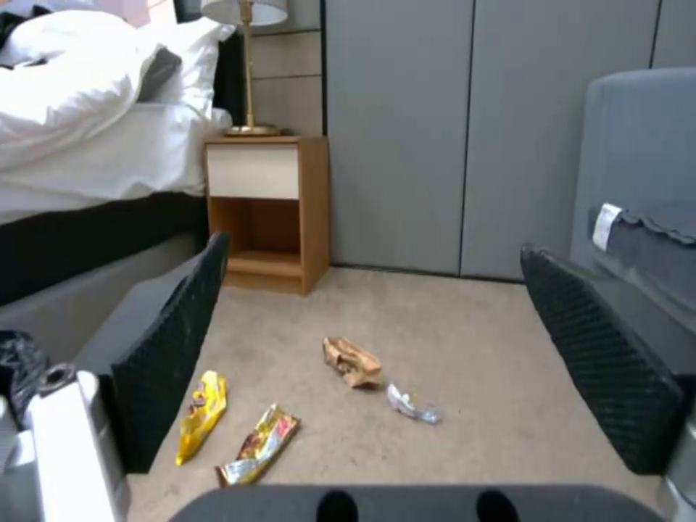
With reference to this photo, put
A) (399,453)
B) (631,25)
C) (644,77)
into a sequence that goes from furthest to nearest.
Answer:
(631,25)
(644,77)
(399,453)

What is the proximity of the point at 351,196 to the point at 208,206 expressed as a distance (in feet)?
1.818

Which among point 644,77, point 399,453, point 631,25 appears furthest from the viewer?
point 631,25

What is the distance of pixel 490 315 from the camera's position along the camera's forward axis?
3.727 feet

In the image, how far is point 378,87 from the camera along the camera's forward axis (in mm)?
1349

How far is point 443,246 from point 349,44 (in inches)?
27.09

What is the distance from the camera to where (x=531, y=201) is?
130.3cm

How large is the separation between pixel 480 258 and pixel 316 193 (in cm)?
66.6

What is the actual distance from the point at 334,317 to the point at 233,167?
529mm

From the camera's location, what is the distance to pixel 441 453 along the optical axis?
664mm

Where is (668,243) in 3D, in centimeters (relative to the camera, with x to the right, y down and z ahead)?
(59.9, -3.0, 66.0)

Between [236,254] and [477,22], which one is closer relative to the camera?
[477,22]

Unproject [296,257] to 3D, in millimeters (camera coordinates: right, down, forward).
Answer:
(-209, -18, 1416)

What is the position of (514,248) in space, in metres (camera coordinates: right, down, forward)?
(0.633, -0.045, 1.364)

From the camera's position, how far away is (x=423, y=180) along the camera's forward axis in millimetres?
1385

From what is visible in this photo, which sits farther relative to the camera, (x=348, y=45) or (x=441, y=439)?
(x=348, y=45)

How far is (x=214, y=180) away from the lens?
1261 millimetres

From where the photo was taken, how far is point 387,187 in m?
1.425

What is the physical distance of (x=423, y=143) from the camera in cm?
135.6

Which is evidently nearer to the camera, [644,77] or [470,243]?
[644,77]

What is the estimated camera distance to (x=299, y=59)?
4.544 feet

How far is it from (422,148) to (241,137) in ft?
2.171

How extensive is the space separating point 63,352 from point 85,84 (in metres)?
0.491
